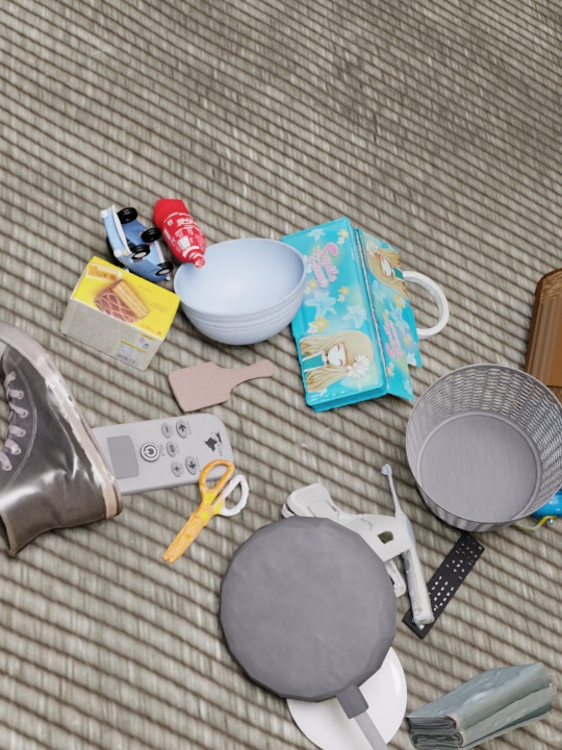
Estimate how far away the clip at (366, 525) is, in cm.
99.2
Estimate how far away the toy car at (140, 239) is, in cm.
104.6
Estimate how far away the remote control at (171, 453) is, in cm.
101.1
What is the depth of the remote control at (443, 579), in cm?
105.7
